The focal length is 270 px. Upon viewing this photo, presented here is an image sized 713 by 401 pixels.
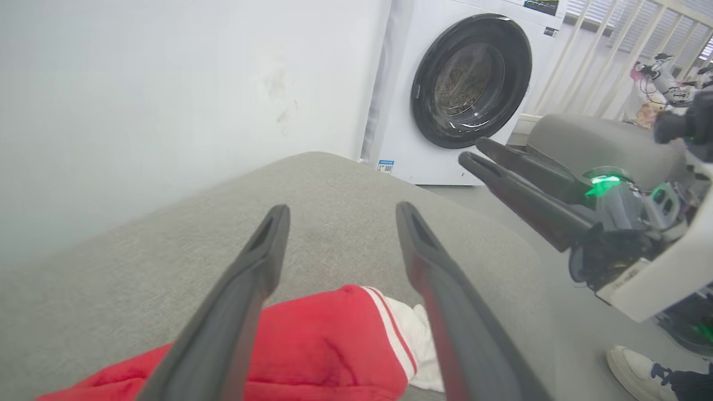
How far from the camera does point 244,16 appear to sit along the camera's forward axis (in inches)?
19.85

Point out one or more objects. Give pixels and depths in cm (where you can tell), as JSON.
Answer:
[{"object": "washing machine", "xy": [468, 84], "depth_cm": 116.0}, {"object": "shoe", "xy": [630, 362]}]

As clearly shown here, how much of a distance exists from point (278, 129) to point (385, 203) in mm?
366

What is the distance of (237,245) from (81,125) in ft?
0.987

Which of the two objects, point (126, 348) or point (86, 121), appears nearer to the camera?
point (126, 348)

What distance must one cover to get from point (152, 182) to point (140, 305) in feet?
1.065

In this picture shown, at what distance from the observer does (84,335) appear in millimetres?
205

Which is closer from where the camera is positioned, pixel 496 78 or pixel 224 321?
pixel 224 321

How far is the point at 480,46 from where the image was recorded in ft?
3.586

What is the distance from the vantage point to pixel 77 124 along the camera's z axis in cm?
36.5

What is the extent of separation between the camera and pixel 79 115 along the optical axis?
14.29 inches

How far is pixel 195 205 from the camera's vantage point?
380 mm

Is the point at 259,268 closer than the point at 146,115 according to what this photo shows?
Yes

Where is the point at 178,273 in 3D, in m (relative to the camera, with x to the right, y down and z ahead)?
(-0.180, 0.081, 0.272)

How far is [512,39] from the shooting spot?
42.21 inches

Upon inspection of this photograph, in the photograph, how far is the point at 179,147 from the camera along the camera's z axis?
497 mm

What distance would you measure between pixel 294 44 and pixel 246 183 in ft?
1.213

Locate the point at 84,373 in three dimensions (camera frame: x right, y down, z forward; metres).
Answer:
(-0.196, 0.130, 0.182)
